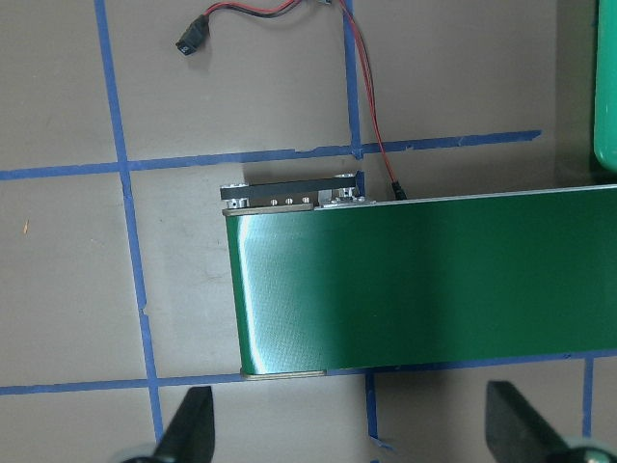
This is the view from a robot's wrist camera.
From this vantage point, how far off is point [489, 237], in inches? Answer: about 15.5 in
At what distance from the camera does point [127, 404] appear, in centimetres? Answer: about 50.1 cm
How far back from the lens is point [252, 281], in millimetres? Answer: about 401 mm
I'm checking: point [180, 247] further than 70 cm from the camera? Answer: no
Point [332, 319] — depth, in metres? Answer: about 0.405 m
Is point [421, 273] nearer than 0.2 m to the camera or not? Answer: no
